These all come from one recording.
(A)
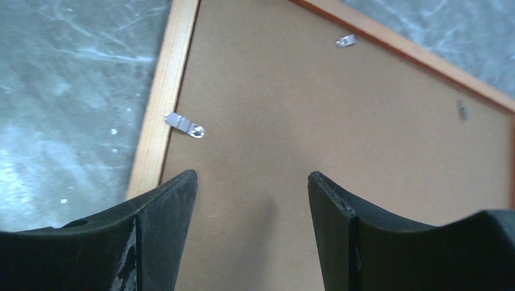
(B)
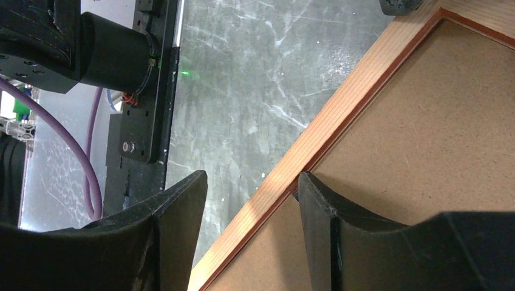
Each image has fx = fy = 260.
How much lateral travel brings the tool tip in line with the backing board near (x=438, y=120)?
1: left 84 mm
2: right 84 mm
2: right 84 mm
